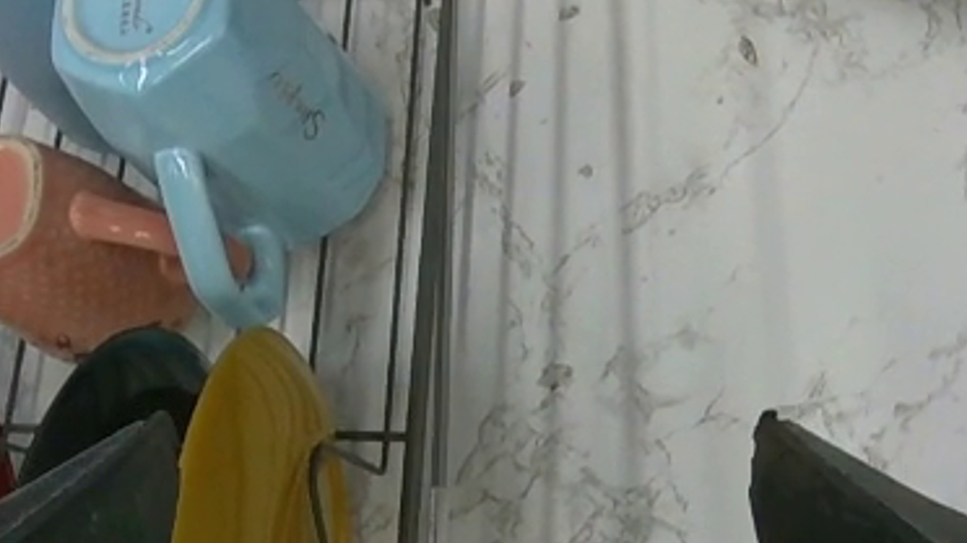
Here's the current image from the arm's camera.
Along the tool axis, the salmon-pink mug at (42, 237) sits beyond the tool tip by 13.4 centimetres.
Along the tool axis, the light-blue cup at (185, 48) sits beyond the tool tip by 15.8 centimetres.
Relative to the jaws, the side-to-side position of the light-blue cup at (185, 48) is 7.7 centimetres left.
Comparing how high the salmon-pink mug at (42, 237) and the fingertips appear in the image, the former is higher.
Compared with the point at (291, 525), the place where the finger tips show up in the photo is higher.
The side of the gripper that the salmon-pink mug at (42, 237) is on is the left.
